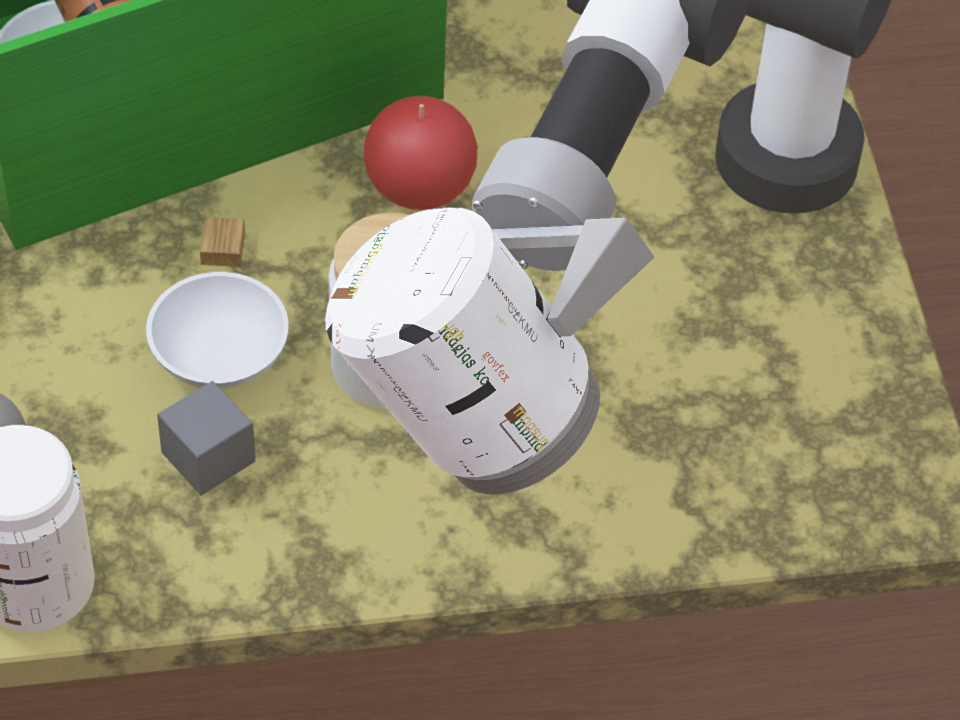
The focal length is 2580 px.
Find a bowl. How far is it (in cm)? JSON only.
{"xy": [217, 329], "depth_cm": 157.7}
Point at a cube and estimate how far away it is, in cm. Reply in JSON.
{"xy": [206, 437], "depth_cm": 148.3}
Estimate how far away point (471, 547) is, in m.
1.491
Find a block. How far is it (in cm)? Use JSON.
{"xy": [222, 242], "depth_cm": 160.6}
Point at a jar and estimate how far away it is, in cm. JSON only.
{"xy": [463, 351], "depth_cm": 112.8}
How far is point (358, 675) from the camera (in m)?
2.187
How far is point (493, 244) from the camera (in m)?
1.137
